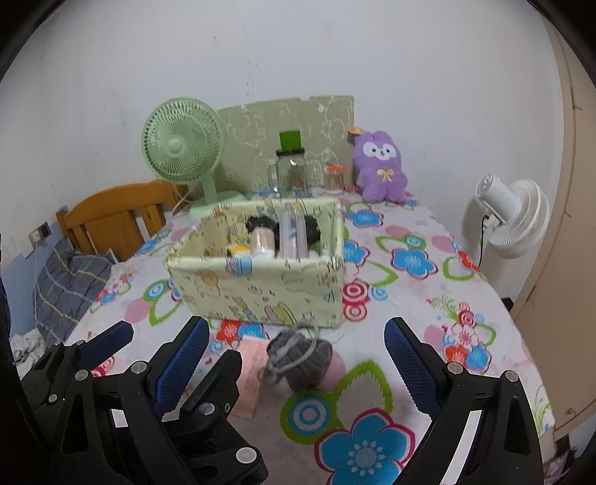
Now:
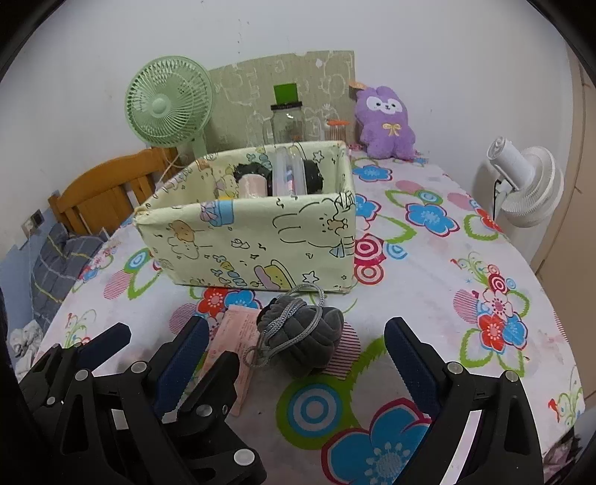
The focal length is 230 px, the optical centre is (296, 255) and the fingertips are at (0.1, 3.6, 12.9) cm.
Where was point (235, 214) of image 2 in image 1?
[253, 269]
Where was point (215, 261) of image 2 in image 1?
[233, 301]
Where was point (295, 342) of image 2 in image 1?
[296, 364]
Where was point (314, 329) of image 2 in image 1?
[310, 355]
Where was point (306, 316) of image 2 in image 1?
[304, 346]
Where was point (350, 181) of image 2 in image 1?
[341, 242]
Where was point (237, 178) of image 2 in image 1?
[249, 229]
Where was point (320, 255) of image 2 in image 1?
[316, 300]
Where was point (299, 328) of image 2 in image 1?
[299, 354]
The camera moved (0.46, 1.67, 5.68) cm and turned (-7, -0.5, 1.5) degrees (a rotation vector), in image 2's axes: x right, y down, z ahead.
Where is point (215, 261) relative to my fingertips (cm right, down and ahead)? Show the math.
Same point in image 1: (233, 301)
Lens distortion: small
Corrected for the turn = (233, 301) rotated by (7, 0.5, -1.5) degrees = (237, 274)
Disparity in x = 237 - 215 = 22 px
Pixels from centre = 237 - 296 = -59 px
Depth = (focal length * move right - pixels from centre * move ahead) / disparity = (230 * 0.46 - (-59) * 5.68) / 22 = (105.8 - (-335.12)) / 22 = 440.92 / 22 = 20.0 cm
Right of the camera: about -7.4 cm
Down from the camera: about 0.6 cm
From the fingertips = (right, down, depth) - fingertips = (-7.4, 0.6, 20.0) - (0.1, 3.6, 12.9) = (-7.5, -3.0, 7.1) cm
Is that point where the fingertips would close? no
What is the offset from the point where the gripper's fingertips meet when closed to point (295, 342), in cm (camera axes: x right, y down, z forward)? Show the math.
Same point in image 1: (296, 364)
Lens distortion: too large to triangulate
Depth: about 13.4 cm
Right of the camera: about -0.1 cm
Down from the camera: about 5.3 cm
From the fingertips = (right, down, depth) - fingertips = (-0.1, 5.3, 13.4) - (0.1, 3.6, 12.9) = (-0.2, 1.7, 0.5) cm
Is that point where the fingertips would close? maybe
